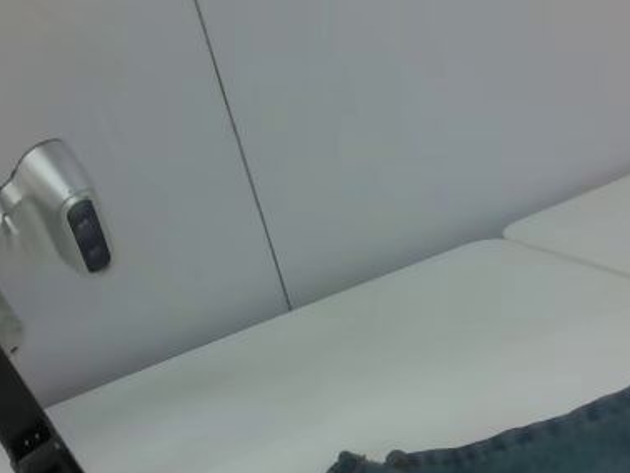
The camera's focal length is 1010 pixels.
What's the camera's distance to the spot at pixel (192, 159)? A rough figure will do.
84 cm from the camera.

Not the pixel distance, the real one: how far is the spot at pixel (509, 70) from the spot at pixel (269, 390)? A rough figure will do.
Roughly 37 cm in a straight line.

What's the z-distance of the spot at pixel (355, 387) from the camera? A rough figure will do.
I'd estimate 69 cm.

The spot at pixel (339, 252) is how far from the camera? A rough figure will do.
It's roughly 90 cm from the lens.

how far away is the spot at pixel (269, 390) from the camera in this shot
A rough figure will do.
73 cm from the camera.

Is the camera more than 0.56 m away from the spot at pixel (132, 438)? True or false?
True.

